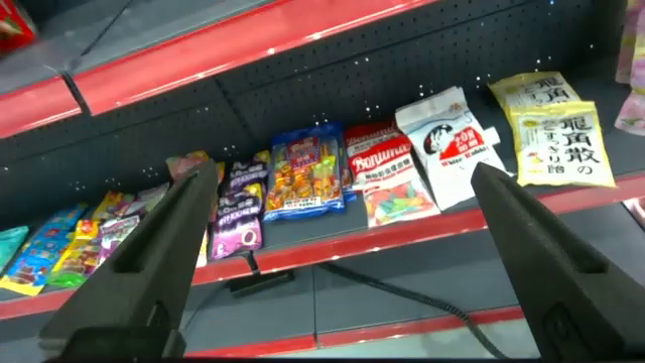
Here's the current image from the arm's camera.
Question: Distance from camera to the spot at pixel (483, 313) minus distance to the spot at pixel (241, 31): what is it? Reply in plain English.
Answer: Looks like 521 millimeters.

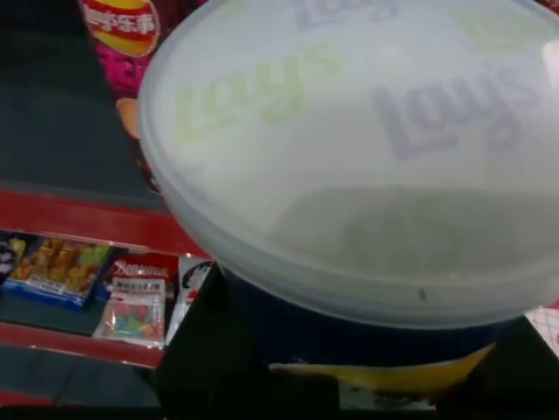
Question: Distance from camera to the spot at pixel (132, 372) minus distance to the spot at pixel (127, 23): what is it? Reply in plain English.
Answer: Looks like 783 millimeters.

